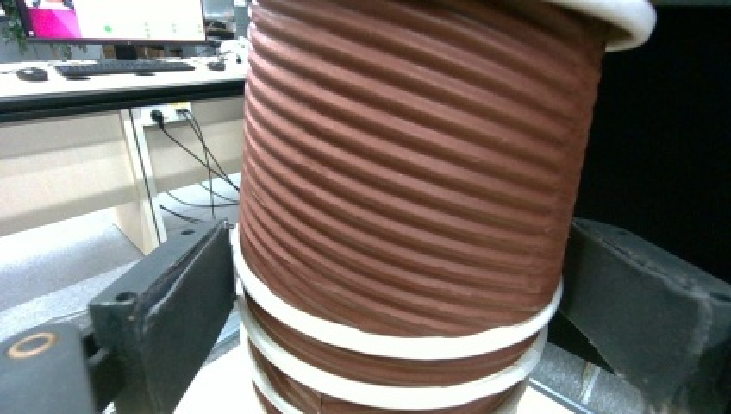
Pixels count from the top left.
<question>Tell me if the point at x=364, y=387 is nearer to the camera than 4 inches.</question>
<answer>Yes</answer>
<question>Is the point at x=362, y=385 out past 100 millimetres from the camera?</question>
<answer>No</answer>
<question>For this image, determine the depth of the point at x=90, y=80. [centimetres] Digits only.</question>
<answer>115.8</answer>
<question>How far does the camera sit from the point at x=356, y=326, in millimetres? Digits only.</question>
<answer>61</answer>
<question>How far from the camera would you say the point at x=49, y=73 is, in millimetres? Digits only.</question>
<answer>1193</answer>
